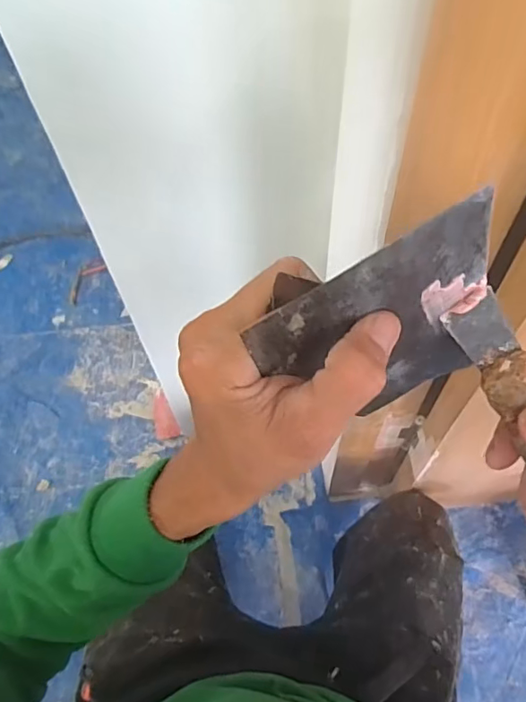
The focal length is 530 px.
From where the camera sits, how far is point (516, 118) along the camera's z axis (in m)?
0.31

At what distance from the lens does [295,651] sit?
0.57 m

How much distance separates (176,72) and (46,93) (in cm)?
10.0

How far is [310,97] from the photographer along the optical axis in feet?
1.47

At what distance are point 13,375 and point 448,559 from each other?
2.941ft

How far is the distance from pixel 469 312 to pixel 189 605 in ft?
1.88

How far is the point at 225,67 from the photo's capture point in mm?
425

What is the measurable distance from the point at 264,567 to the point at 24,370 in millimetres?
631

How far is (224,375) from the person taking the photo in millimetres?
204

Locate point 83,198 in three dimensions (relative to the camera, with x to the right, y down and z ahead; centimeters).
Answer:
(-16.3, -13.7, 50.0)

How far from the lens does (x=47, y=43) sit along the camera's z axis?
15.36 inches

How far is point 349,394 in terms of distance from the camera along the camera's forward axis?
195 mm

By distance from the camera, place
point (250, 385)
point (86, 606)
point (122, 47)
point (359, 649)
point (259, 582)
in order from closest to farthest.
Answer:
point (250, 385), point (86, 606), point (122, 47), point (359, 649), point (259, 582)

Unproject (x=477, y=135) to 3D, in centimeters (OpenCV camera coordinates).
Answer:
(12.4, -12.2, 30.5)

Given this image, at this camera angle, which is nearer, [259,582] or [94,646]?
[94,646]

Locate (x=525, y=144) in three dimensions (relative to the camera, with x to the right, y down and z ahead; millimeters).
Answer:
(163, -126, 327)

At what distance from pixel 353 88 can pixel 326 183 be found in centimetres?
9.9

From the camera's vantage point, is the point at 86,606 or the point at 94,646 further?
the point at 94,646

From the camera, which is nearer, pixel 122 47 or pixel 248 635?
pixel 122 47

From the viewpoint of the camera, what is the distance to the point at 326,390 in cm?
19.8

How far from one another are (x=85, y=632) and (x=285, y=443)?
18.3cm

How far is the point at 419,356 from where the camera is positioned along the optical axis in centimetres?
24.1

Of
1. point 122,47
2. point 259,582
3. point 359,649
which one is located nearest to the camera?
point 122,47
